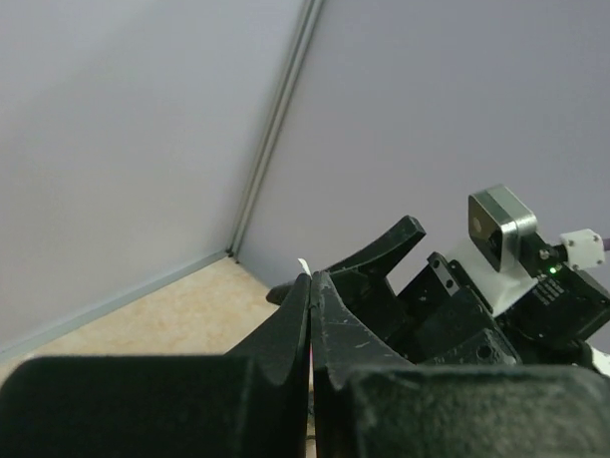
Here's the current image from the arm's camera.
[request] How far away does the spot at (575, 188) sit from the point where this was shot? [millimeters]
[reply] 712mm
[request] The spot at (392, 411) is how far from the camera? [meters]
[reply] 0.031m
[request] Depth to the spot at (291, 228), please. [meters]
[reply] 1.069m
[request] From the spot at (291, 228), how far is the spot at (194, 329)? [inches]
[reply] 13.2in
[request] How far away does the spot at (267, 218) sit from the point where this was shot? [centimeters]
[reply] 110.2cm
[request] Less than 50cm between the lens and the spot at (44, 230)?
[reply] no
